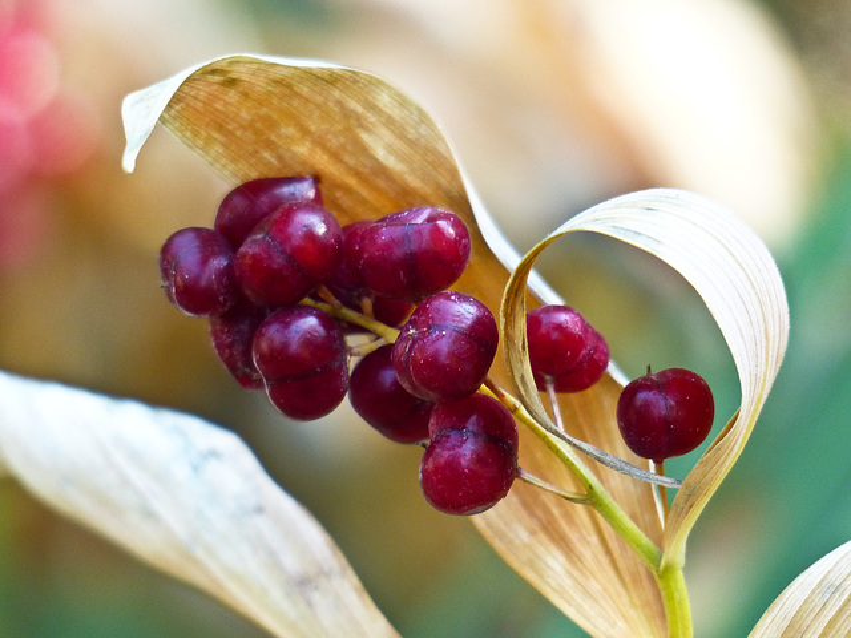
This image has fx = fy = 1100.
viewer distance to the spot at pixel 319,328 (inches): 3.1
distance from camera to the berry cluster @ 391,297 (inches): 3.1
straight-line distance the dried leaf @ 722,293 to the ripe fruit @ 410,253 (inches): 0.8
distance from camera to the curled dry leaf @ 379,184 (inches): 3.7
the green stem @ 587,483 vs the spot at pixel 138,226 closest: green stem @ 587,483
the dried leaf @ 722,293 camera distance (inches): 2.8
